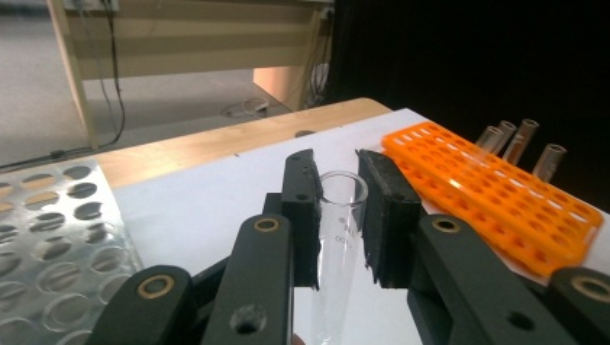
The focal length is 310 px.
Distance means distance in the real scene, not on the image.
d(the point at (526, 199), the point at (64, 192)) - 45 cm
the point at (526, 199) distance from lens - 36 cm
the point at (362, 141)/the point at (531, 221) closer to camera - The point at (531, 221)
